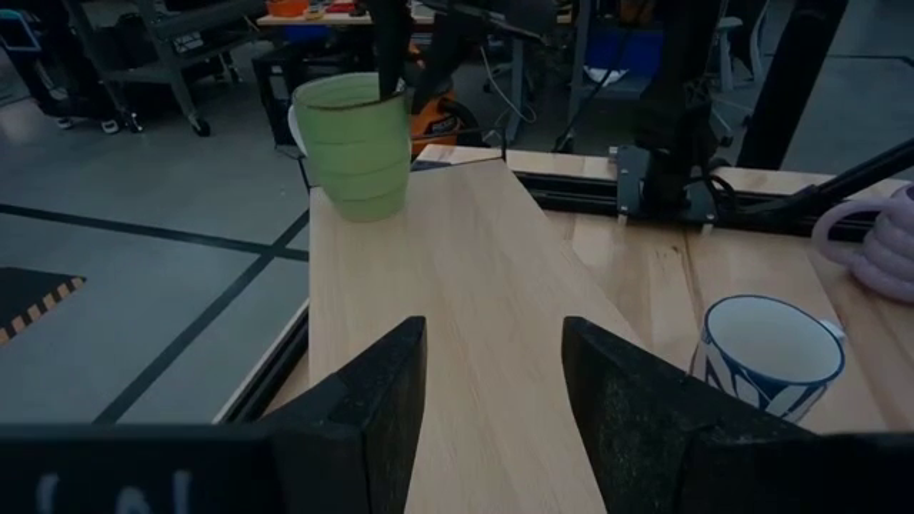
the green mug less than 0.2m from the end effector fingertips
A. Yes
B. No
-> B. No
